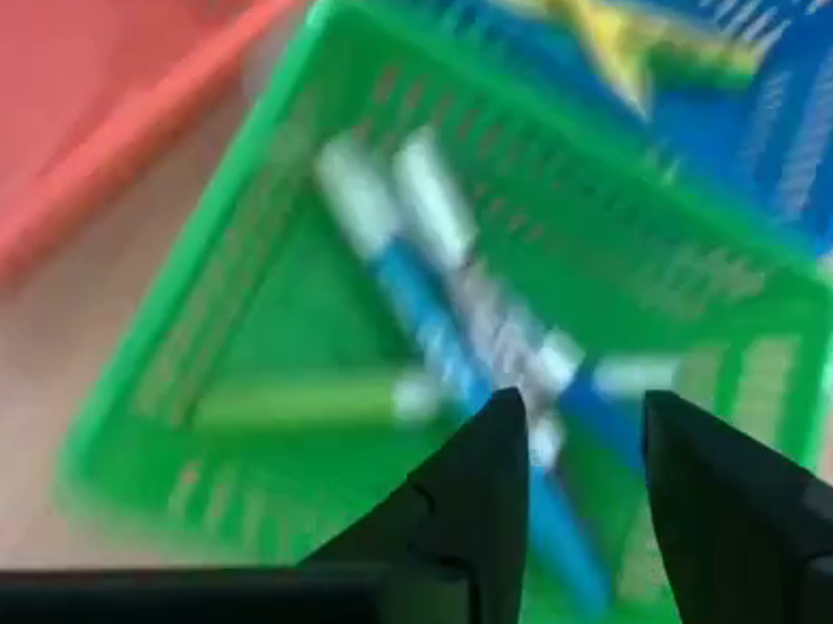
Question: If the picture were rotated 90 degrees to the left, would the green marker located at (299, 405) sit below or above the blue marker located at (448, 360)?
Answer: below

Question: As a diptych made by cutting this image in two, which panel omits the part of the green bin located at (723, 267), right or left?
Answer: left

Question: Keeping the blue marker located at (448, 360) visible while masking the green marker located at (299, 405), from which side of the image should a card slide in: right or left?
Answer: left

